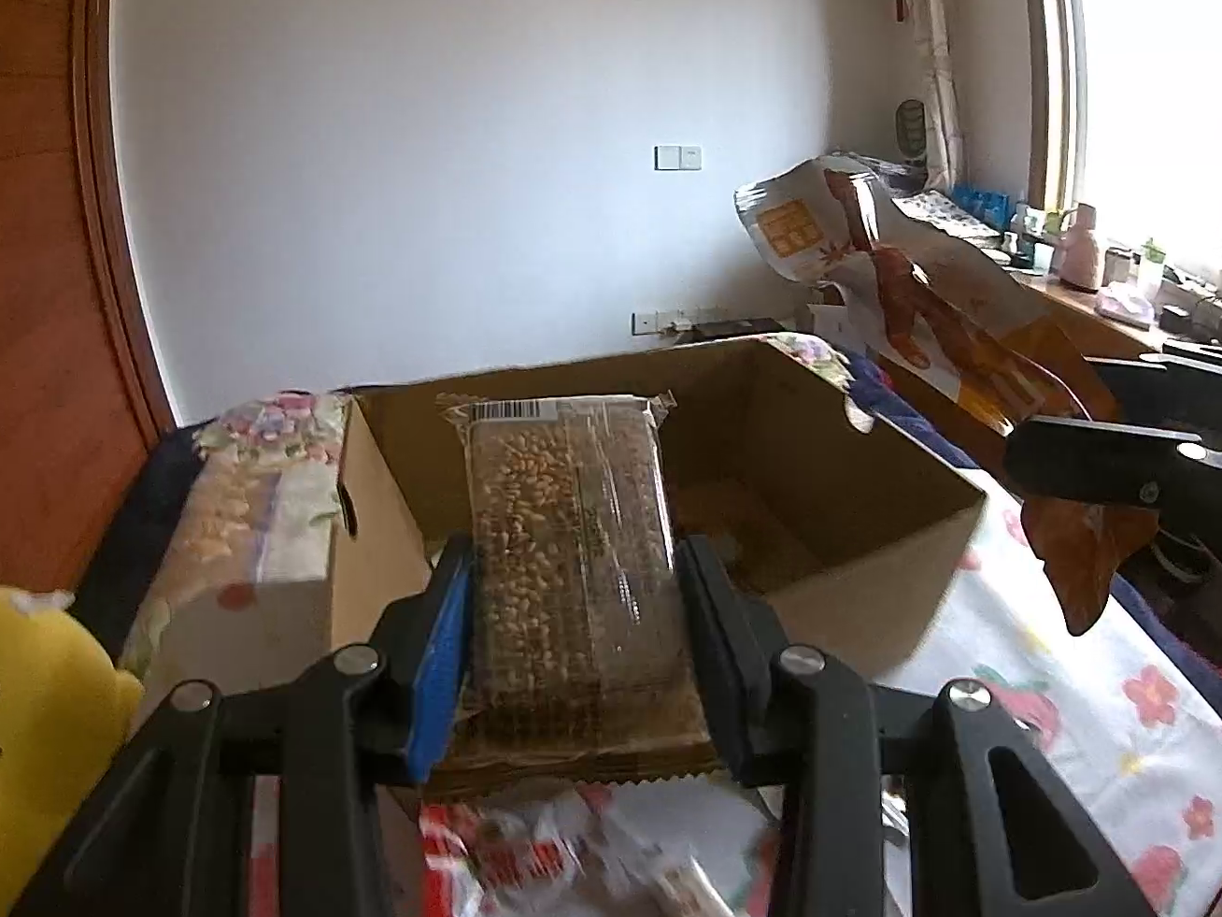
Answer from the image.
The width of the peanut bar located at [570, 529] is 3.6 centimeters.
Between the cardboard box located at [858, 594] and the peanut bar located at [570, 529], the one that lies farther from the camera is the cardboard box.
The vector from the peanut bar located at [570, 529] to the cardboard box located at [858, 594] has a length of 17.2 centimeters.
